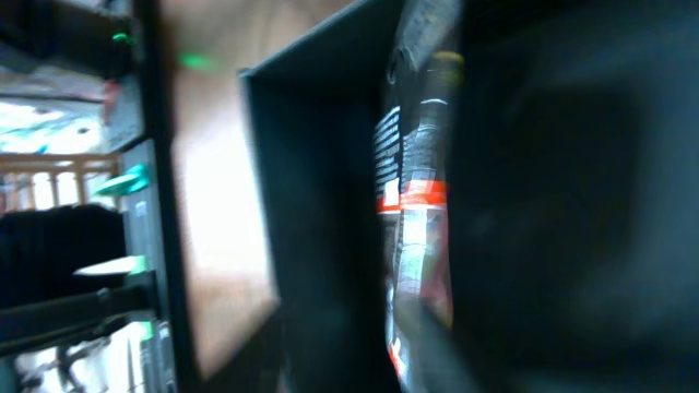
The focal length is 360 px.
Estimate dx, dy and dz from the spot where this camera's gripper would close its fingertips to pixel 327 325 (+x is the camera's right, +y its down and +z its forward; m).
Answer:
(-0.009, 0.032, 0.085)

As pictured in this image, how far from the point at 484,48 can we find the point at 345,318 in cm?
16.0

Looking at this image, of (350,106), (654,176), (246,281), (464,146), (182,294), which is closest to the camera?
(654,176)

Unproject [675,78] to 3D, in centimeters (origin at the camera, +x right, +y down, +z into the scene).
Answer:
(13.0, -4.6, 13.9)

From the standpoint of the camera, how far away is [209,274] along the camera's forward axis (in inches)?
12.28

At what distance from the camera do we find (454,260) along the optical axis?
19.0 centimetres

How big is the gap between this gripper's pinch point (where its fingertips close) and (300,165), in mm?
106

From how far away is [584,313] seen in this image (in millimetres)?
156

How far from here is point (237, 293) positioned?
0.290m

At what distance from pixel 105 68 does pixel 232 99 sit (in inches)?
5.77

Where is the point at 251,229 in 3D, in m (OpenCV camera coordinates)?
(-0.075, 0.028, 0.281)

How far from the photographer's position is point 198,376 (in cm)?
31.9

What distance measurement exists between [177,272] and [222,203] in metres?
0.089

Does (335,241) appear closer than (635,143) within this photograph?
No

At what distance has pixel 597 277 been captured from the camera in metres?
0.153

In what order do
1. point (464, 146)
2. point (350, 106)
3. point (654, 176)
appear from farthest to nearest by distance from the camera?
1. point (350, 106)
2. point (464, 146)
3. point (654, 176)

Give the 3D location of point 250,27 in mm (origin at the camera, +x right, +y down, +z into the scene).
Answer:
(-77, -134, 284)

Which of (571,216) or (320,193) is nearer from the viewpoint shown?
(571,216)

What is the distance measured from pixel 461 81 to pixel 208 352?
11.72 inches

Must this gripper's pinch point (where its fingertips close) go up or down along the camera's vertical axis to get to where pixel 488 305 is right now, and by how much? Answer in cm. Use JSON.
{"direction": "down", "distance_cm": 2.1}

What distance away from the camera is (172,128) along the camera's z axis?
34.8 centimetres

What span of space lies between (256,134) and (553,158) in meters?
0.138

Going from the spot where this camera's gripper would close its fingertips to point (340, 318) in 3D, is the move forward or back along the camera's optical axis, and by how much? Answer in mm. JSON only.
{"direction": "forward", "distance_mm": 95}

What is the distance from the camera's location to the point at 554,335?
16.3 cm

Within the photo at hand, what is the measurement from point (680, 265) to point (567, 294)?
4.2 centimetres

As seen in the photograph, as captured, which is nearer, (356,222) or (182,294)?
(356,222)

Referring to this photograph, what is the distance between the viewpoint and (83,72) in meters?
0.326
